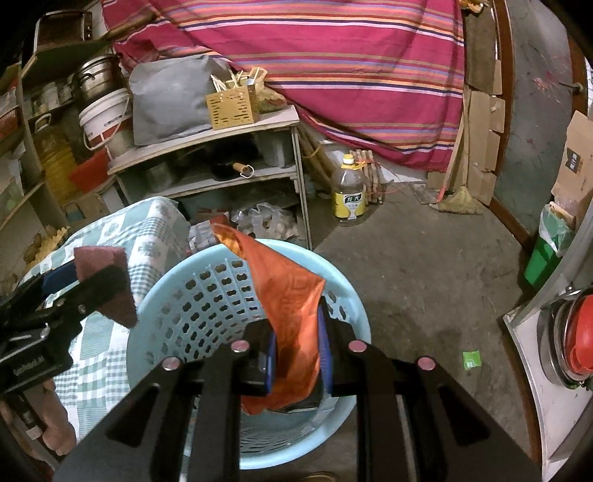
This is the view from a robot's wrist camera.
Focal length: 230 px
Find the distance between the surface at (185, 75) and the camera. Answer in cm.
56.3 centimeters

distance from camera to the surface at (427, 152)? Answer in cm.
109.7 centimeters

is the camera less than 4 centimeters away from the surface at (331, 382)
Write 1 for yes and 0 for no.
0

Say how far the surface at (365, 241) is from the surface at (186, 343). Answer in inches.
34.9 inches

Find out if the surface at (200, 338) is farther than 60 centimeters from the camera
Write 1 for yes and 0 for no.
0

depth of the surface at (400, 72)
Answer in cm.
78.4 centimeters

